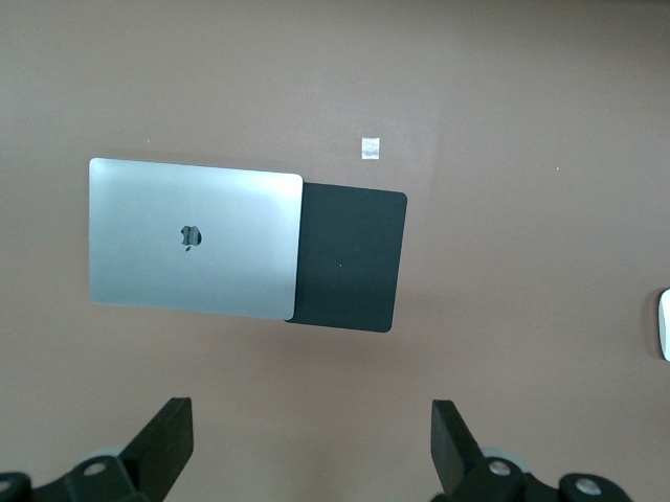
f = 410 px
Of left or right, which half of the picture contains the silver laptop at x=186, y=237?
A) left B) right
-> A
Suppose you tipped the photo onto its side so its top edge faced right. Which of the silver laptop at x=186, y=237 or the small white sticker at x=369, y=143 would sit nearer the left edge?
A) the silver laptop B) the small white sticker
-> A
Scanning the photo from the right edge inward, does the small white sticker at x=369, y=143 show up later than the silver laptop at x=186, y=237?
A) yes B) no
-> B
